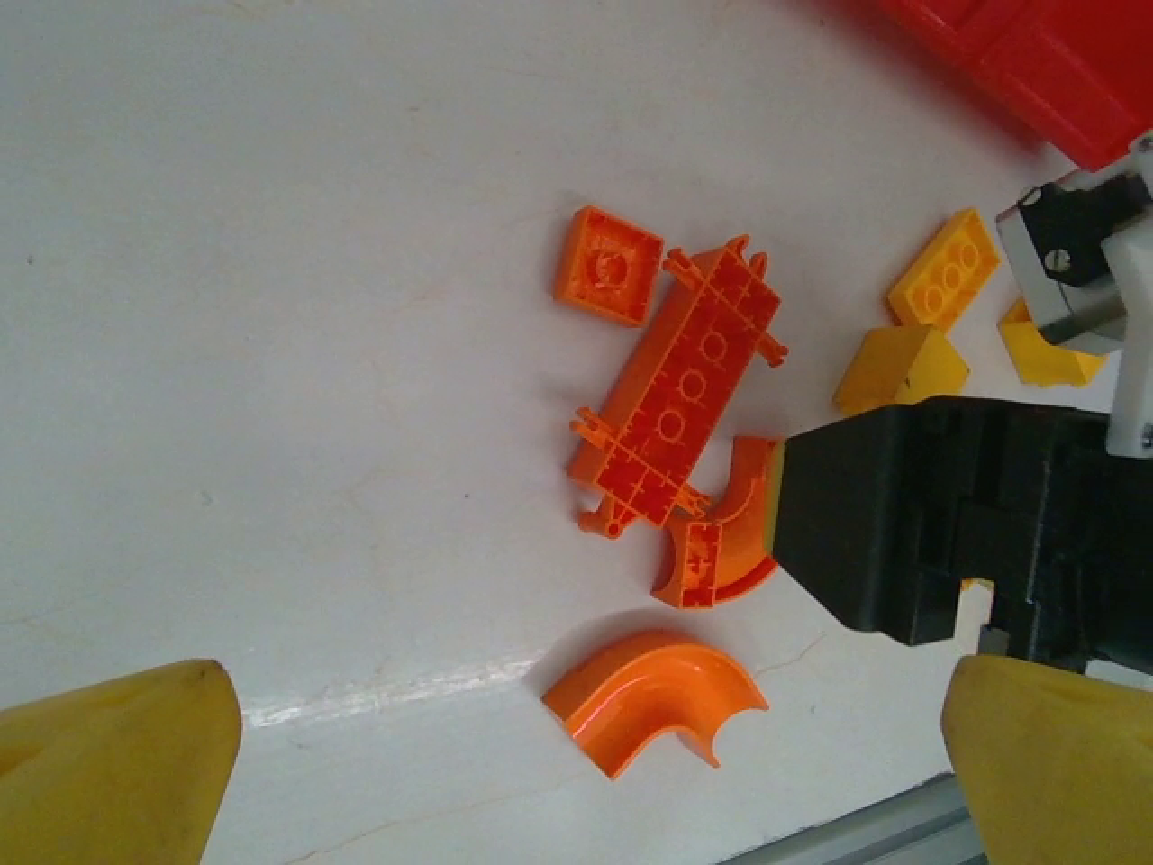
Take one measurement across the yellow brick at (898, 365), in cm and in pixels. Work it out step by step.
Actual size ≈ 4.4 cm
Edges: (846, 375), (957, 354)
Apparent size = √((957 − 846)² + (375 − 354)²) = 113 px
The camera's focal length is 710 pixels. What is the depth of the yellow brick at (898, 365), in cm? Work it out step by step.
Depth = focal length × actual size / apparent size = 710 × 4.4 / 113 = 27.6 cm
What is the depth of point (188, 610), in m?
0.193
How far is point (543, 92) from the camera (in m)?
0.235
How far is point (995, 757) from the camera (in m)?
0.083
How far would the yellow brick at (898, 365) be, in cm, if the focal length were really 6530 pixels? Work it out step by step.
Depth = focal length × actual size / apparent size = 6530 × 4.4 / 113 = 254.3 cm
